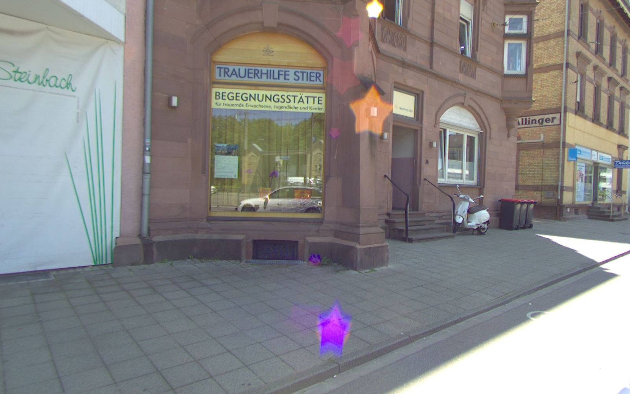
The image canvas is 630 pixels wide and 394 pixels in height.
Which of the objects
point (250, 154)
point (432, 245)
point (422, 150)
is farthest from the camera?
point (422, 150)

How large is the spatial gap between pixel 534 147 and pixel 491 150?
829 cm

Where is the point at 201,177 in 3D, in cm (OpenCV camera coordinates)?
(-197, -33, 683)

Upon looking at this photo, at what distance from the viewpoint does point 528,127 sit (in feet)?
66.8

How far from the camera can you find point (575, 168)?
19.7 metres

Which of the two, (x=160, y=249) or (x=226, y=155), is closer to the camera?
(x=160, y=249)

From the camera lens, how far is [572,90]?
62.9 ft

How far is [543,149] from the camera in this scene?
19.8 meters

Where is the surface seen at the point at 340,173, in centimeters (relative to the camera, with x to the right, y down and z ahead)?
(46, -40, 697)

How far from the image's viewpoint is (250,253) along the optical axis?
22.5 feet

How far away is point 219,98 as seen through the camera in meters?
7.05

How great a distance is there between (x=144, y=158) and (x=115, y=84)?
115 centimetres

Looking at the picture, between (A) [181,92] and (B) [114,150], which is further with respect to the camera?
(A) [181,92]

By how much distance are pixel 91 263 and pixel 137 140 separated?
1.91 meters

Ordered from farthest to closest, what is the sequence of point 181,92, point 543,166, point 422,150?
point 543,166, point 422,150, point 181,92

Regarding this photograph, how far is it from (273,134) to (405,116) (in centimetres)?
468

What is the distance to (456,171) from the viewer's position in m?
12.9

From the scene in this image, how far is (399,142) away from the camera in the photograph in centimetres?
1166

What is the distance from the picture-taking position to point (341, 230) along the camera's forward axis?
6.84 meters

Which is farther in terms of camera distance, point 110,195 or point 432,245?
point 432,245

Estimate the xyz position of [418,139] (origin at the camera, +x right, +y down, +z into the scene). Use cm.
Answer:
(294, -158, 1106)

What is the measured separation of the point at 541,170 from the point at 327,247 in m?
17.5

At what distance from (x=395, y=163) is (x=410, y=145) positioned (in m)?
0.74
